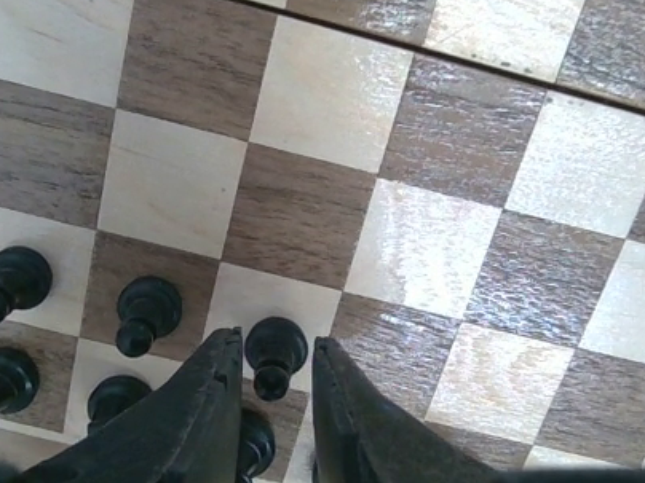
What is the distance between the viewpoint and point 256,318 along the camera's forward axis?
0.561 feet

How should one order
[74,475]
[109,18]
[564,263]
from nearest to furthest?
[74,475]
[109,18]
[564,263]

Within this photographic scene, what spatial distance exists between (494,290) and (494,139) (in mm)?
37

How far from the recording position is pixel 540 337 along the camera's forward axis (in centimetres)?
17.5

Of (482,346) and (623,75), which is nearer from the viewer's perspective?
(623,75)

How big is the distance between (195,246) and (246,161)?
0.079 feet

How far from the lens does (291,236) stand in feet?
0.540

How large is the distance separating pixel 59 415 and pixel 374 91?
116mm

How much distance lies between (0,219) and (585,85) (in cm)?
13.8

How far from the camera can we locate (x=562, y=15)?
0.495 feet

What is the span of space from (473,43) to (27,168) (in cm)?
10.4

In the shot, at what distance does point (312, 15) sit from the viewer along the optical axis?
0.489 ft

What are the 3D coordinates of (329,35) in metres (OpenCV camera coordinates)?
(0.001, -0.044, 0.151)

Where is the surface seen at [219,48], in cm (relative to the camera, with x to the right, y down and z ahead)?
(-2.3, -4.2, 15.1)

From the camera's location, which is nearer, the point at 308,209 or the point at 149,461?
the point at 149,461

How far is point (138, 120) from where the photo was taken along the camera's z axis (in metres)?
0.155

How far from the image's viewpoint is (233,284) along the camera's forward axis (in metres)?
0.168

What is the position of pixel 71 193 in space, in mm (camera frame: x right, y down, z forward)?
(-59, -11, 160)

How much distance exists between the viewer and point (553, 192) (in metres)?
0.163

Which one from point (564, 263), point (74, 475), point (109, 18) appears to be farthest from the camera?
point (564, 263)

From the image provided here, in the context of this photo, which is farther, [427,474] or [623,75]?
[623,75]

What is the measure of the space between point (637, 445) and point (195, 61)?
0.150m

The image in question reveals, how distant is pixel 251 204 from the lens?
162 millimetres
